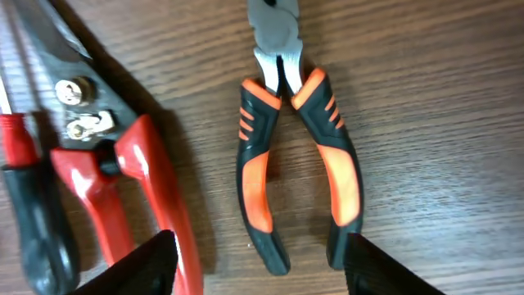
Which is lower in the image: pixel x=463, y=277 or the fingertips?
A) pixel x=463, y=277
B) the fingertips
A
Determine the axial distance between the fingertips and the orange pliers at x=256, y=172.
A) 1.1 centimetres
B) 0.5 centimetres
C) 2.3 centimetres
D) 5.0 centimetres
C
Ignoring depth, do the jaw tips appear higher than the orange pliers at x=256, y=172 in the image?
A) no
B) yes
A
